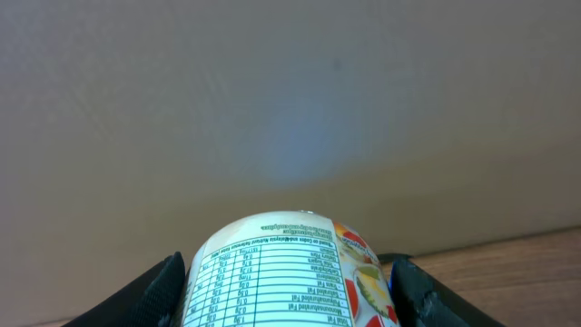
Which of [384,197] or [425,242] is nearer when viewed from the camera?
[384,197]

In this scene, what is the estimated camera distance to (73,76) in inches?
6.85

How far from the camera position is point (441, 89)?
18.3cm

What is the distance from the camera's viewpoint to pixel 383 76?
178 millimetres

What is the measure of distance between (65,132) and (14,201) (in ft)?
0.304

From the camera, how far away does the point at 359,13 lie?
15.7 centimetres

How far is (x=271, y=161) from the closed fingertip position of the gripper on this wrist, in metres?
0.124

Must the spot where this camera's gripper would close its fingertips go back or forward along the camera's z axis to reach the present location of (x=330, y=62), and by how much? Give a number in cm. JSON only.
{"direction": "forward", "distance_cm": 7.7}

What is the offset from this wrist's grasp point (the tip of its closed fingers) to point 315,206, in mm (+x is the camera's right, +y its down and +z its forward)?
(23, 1, 146)

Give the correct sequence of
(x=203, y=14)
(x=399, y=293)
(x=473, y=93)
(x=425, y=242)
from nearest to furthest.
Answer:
(x=399, y=293) < (x=203, y=14) < (x=473, y=93) < (x=425, y=242)

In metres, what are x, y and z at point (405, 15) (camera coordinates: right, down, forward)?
(0.063, -0.079, 0.158)

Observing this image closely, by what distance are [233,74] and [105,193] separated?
5.67 inches

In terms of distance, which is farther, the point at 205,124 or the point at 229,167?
the point at 229,167

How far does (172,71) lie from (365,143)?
0.436ft

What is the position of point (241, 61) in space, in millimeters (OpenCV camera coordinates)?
(-27, -59, 171)

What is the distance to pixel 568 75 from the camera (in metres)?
0.179

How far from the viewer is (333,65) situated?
0.173 meters

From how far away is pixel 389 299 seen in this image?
75 mm

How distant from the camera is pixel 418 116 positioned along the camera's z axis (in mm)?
194

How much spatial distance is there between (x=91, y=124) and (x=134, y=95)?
0.133 ft

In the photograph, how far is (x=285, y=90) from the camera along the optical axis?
182 mm

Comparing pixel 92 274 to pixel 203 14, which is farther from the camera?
pixel 92 274

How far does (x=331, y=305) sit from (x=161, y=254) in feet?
0.831

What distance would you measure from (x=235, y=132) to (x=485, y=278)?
0.808ft

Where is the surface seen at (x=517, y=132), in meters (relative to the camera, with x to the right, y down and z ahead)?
(0.159, -0.021, 0.202)

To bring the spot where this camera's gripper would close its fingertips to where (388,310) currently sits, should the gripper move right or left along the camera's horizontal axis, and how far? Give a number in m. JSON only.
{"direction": "right", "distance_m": 0.024}

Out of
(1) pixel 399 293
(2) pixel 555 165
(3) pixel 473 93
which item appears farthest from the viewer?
(2) pixel 555 165
